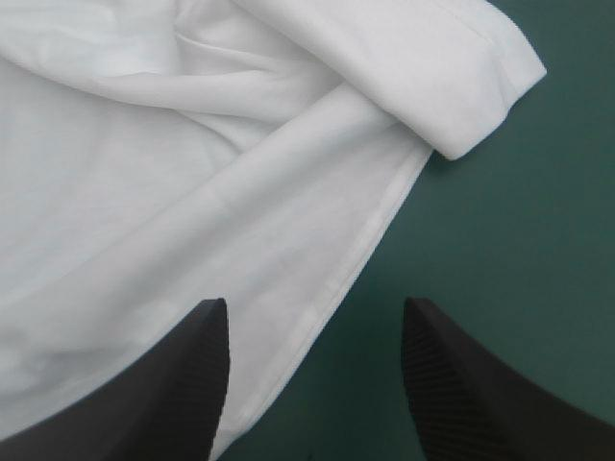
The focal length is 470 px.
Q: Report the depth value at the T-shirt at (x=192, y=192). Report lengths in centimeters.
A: Depth: 24 centimeters.
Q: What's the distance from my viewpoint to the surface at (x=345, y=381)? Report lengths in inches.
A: About 9 inches.
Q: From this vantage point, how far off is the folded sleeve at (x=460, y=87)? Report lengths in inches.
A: Roughly 8 inches from the viewpoint.
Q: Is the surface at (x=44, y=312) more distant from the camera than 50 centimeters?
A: nope
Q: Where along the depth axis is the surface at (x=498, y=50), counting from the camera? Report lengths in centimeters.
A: 22 centimeters or so.
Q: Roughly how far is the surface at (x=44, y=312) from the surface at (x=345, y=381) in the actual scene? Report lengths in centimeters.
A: My estimate is 14 centimeters.
